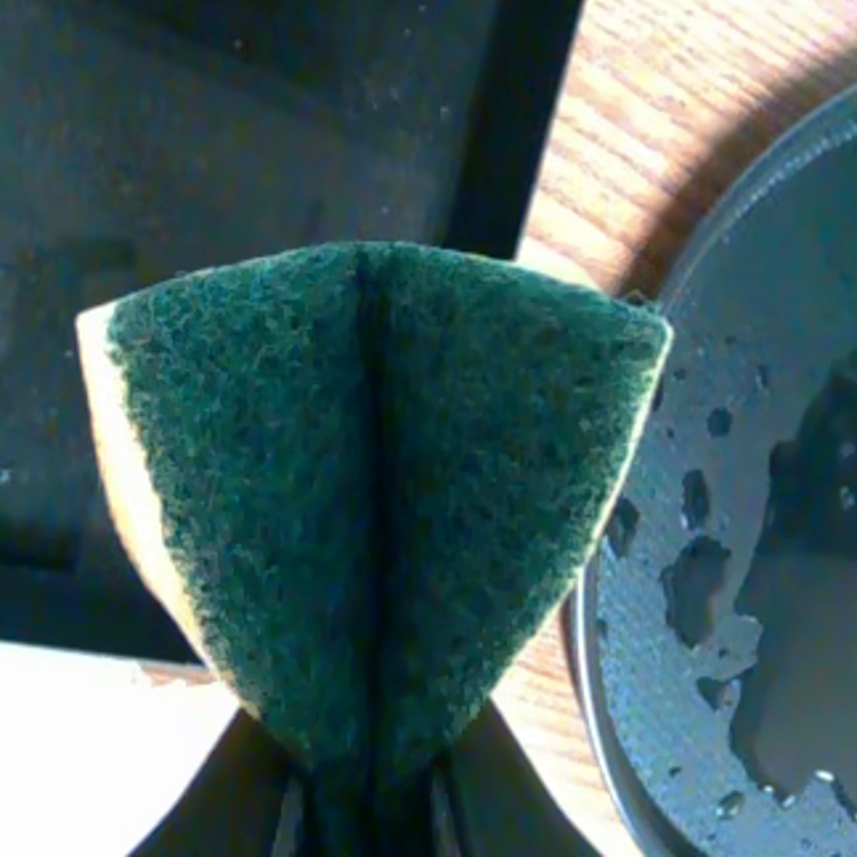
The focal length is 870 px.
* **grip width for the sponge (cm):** 4.2
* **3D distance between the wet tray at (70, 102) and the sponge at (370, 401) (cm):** 18.8
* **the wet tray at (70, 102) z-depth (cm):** 23.3
